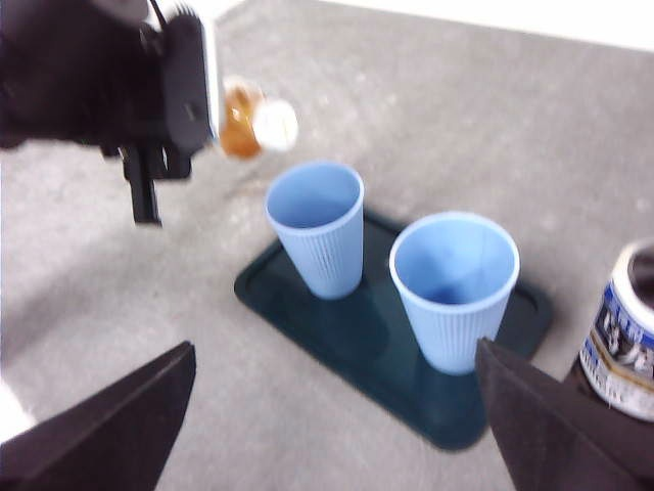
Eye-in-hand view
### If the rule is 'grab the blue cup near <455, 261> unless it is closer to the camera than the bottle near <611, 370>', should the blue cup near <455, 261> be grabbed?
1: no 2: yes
2

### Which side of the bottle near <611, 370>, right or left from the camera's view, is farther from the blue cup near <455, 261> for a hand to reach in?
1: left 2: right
2

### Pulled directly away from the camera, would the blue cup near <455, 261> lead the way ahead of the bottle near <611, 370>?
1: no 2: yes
2

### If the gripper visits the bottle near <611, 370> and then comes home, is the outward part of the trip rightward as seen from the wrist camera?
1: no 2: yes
2

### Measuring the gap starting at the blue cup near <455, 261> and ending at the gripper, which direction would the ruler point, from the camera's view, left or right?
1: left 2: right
1

